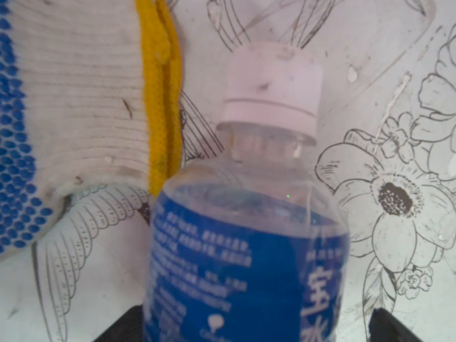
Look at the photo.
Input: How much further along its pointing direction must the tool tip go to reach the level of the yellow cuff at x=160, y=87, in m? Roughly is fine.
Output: Approximately 0.03 metres.
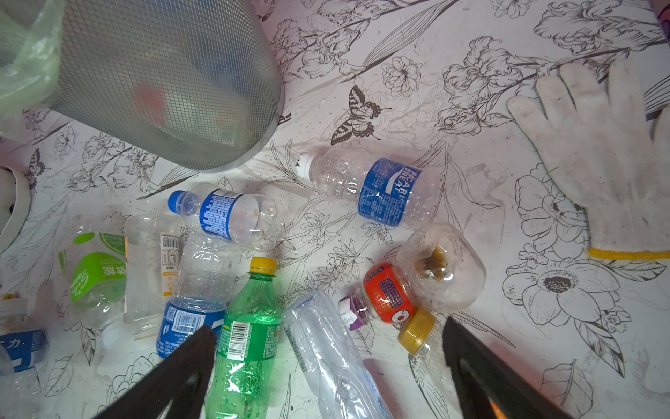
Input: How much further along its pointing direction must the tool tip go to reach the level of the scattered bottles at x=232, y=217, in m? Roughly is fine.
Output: Approximately 0.17 metres.
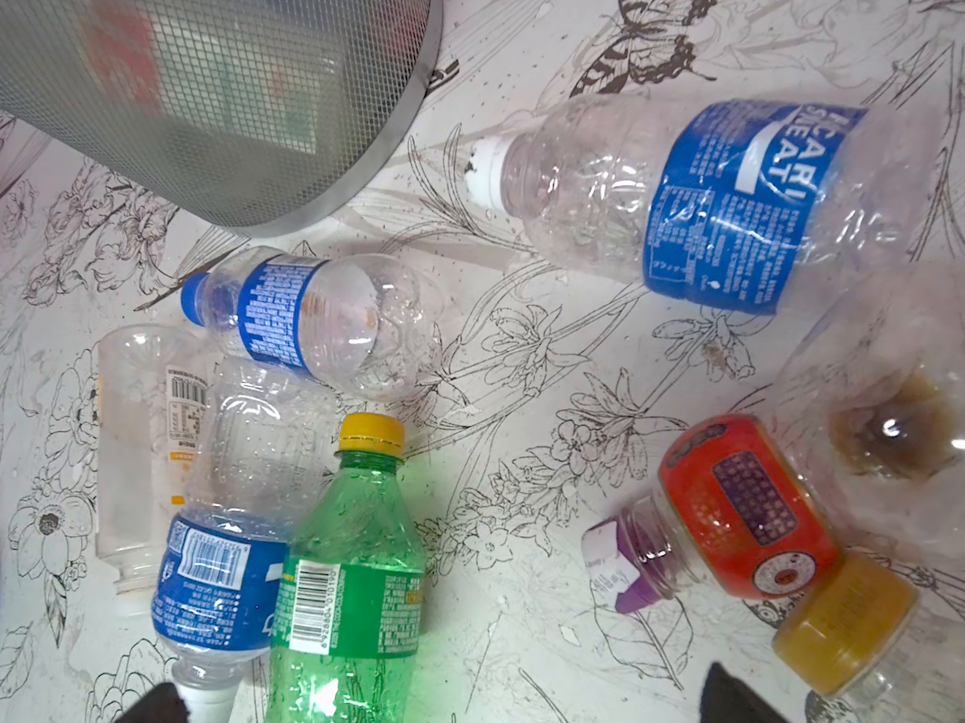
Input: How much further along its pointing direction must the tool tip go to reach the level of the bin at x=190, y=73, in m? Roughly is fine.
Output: Approximately 0.20 metres.
